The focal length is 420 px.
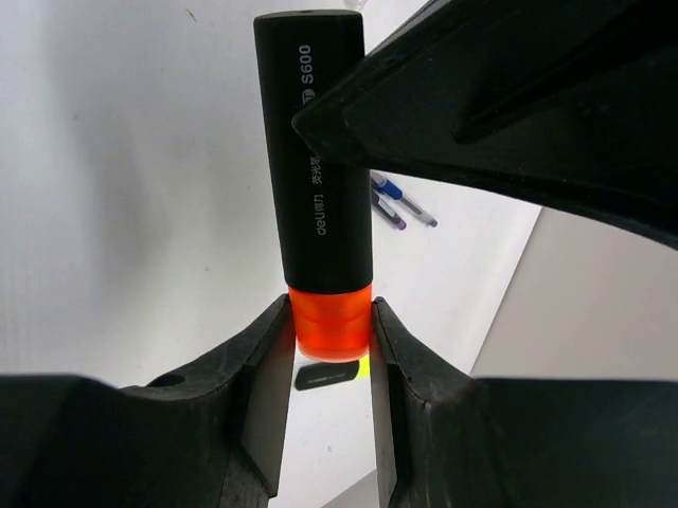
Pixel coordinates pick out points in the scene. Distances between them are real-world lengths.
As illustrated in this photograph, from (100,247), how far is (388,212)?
0.748ft

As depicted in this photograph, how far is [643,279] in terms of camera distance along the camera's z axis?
571 millimetres

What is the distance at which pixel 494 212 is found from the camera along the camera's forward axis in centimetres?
54.0

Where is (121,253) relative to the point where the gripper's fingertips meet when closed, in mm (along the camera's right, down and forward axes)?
(-120, -18, 80)

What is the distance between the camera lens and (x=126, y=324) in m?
0.25

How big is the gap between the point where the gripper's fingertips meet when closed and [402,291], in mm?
319

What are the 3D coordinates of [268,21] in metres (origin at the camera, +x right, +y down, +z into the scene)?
(-0.017, -0.049, 0.087)

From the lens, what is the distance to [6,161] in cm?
17.7

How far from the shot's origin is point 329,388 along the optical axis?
1.457 feet

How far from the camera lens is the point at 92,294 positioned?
0.745ft

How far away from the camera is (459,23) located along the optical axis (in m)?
0.07

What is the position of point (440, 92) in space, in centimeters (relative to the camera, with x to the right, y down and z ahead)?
(1.8, -3.1, 8.1)

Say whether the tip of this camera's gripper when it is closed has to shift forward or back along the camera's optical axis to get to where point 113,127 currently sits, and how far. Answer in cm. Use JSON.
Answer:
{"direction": "forward", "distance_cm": 5.0}

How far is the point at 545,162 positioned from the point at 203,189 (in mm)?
205

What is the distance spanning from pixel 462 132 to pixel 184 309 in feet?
0.78

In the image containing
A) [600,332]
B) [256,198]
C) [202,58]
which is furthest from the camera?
[600,332]

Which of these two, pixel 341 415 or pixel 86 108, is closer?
pixel 86 108

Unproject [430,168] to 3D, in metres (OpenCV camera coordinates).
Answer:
(0.018, -0.018, 0.093)

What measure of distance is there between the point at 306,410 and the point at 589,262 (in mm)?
470

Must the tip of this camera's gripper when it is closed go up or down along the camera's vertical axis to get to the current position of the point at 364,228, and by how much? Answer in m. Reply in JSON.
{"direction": "up", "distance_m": 0.026}

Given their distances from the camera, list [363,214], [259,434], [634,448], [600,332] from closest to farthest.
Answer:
[634,448] → [259,434] → [363,214] → [600,332]

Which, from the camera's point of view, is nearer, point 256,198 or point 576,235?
point 256,198

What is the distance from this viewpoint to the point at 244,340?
10.0 centimetres

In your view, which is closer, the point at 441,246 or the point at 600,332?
the point at 441,246

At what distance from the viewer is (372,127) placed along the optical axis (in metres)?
0.09

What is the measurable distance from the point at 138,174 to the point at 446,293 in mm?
416

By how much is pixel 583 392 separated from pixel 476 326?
68.4cm
